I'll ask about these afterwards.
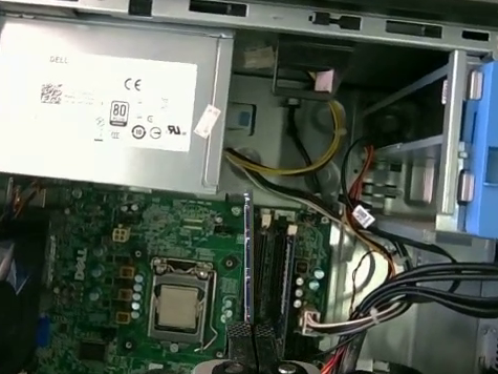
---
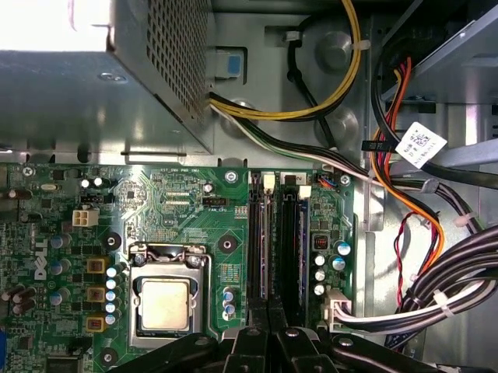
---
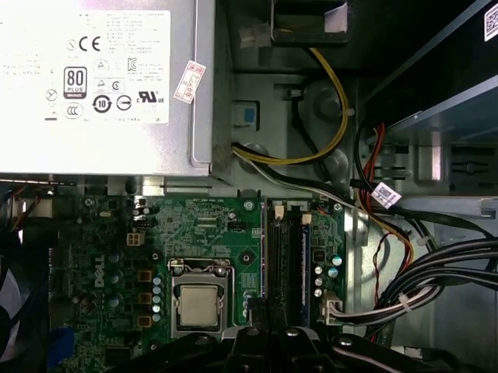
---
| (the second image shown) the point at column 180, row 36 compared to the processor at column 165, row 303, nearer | The point at column 180, row 36. |
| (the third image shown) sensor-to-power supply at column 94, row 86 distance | 11.3 centimetres. |
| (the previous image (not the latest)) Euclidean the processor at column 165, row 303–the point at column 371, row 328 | 11.9 centimetres. |
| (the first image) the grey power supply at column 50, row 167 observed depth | 19.6 centimetres. |
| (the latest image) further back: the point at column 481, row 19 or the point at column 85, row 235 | The point at column 85, row 235. |
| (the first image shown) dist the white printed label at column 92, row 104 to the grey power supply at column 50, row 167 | 3.7 centimetres. |
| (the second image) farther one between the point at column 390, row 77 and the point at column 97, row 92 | The point at column 390, row 77. |
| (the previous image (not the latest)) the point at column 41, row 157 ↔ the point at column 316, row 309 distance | 20.2 centimetres. |
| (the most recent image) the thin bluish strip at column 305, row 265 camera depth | 24.0 centimetres. |
